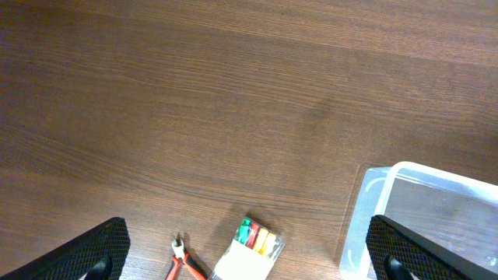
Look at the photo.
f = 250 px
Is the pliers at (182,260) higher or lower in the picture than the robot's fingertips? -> lower
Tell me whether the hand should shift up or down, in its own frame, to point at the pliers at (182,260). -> down
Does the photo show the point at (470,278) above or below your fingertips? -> below
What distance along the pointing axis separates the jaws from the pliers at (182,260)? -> 18.7cm
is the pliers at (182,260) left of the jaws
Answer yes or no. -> yes
